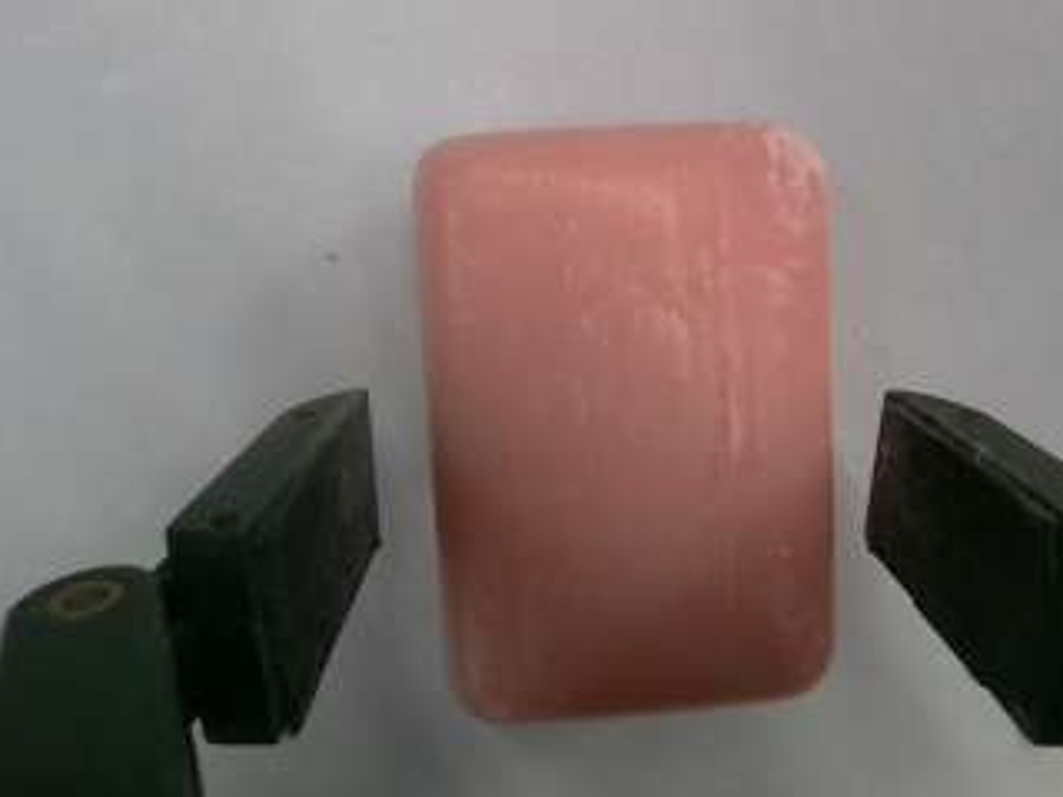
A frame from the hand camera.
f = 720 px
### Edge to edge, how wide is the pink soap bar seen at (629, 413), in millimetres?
For the pink soap bar seen at (629, 413), the width is 50 millimetres.

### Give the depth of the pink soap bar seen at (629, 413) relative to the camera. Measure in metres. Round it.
From the viewpoint of this photo, the pink soap bar seen at (629, 413) is 0.09 metres away.

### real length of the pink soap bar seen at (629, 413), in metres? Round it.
Judging from the image, the pink soap bar seen at (629, 413) is about 0.07 metres long.

